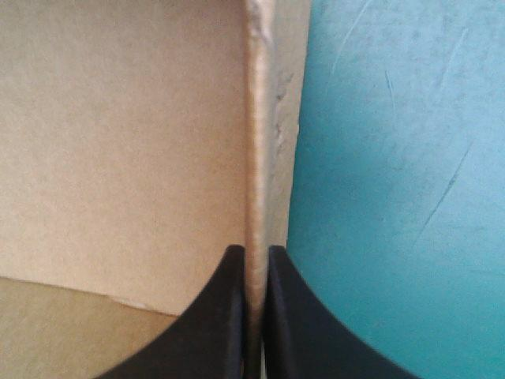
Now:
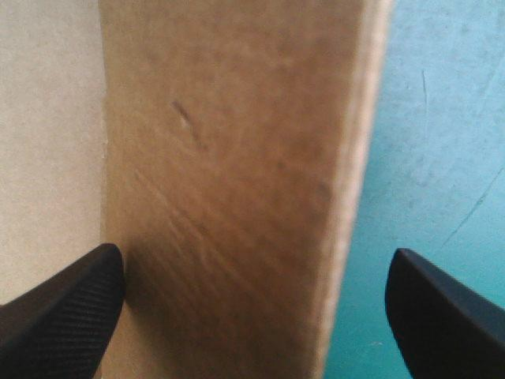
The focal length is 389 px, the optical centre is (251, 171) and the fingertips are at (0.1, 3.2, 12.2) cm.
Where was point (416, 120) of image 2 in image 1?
[385, 113]
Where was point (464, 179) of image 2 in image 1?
[434, 162]
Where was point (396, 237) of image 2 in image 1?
[381, 218]
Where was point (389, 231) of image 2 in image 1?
[374, 213]
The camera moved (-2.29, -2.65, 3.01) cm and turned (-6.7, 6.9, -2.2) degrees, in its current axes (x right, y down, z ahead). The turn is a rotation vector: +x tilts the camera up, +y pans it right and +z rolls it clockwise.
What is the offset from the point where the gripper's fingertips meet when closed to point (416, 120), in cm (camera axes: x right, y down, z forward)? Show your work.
Match in image 1: (385, 113)
Lens distortion: small
With the camera's turn undone = (385, 113) rotated by (6.7, -6.9, 2.2) degrees = (340, 73)
Shift in x = 340 − 416 = -76 px
Pixels from centre = 340 − 251 = 89 px
Depth = (focal length × move right − pixels from centre × move ahead) / shift = (389 × (-2.29) − 89 × 3.01) / (-76) = (-890.81 − 267.89) / (-76) = -1158.7 / (-76) = 15.2 cm
Right of the camera = (x − centre x) × depth / focal length = (416 − 251) × 15.2 / 389 = 6.4 cm
Down from the camera = (y − centre y) × depth / focal length = (120 − 171) × 15.2 / 389 = -2.0 cm
Offset = (right, down, depth) − fingertips = (6.4, -2.0, 15.2) − (0.1, 3.2, 12.2) = (6.3, -5.2, 3.0) cm
Would the fingertips close on that exact spot? no
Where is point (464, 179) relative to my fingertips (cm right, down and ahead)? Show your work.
Match in image 1: (434, 162)
Lens distortion: small
With the camera's turn undone = (434, 162) rotated by (6.7, -6.9, 2.2) degrees = (382, 124)
Shift in x = 382 − 464 = -82 px
Pixels from centre = 382 − 251 = 131 px
Depth = (focal length × move right − pixels from centre × move ahead) / shift = (389 × (-2.29) − 131 × 3.01) / (-82) = (-890.81 − 394.31) / (-82) = -1285.12 / (-82) = 15.7 cm
Right of the camera = (x − centre x) × depth / focal length = (464 − 251) × 15.7 / 389 = 8.6 cm
Down from the camera = (y − centre y) × depth / focal length = (179 − 171) × 15.7 / 389 = 0.3 cm
Offset = (right, down, depth) − fingertips = (8.6, 0.3, 15.7) − (0.1, 3.2, 12.2) = (8.5, -2.9, 3.5) cm
Would the fingertips close on that exact spot? no
